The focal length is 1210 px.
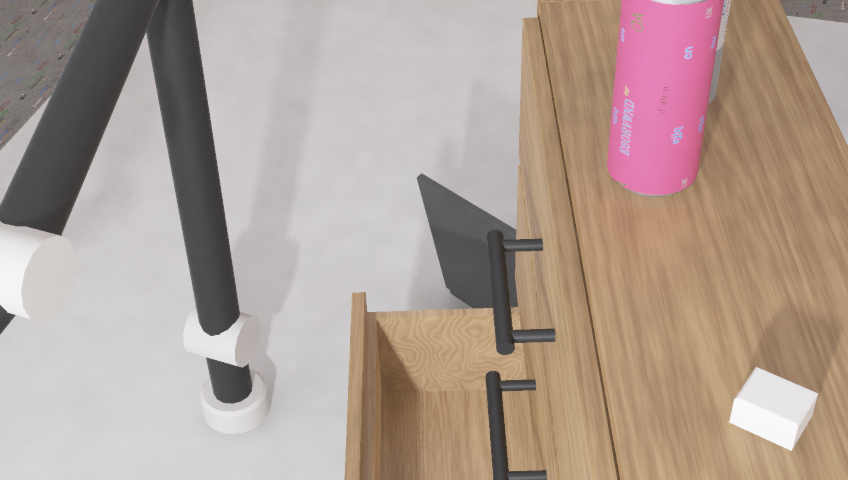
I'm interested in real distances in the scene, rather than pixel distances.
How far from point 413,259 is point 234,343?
344 millimetres

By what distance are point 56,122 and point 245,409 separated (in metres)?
0.533

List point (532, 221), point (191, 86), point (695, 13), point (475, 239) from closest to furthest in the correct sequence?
point (695, 13)
point (532, 221)
point (191, 86)
point (475, 239)

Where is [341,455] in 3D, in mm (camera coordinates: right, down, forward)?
(-86, 223, 1254)

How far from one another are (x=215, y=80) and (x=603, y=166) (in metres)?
1.161

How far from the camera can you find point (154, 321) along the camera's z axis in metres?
1.412

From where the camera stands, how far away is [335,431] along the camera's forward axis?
4.196 ft

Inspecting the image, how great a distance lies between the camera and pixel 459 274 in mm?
1374

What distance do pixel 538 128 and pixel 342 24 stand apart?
1.170 m

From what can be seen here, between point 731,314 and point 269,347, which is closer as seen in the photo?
point 731,314

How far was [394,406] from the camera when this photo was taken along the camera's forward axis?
1.112m

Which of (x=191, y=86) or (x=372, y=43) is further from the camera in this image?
(x=372, y=43)

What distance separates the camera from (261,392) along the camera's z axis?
1277 millimetres

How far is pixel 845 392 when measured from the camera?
0.586 meters

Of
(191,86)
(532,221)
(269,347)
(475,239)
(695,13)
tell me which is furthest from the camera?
(269,347)

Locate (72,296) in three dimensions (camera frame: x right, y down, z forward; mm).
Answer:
(-421, 68, 1448)

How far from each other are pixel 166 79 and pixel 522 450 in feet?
1.458

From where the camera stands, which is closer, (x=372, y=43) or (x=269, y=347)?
(x=269, y=347)

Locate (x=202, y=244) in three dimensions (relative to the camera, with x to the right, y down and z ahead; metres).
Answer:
(-0.206, 0.004, 1.126)

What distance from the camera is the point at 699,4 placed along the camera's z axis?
616 millimetres

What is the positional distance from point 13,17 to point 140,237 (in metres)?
2.045

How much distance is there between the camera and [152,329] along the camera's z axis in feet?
4.599

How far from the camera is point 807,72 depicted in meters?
0.795
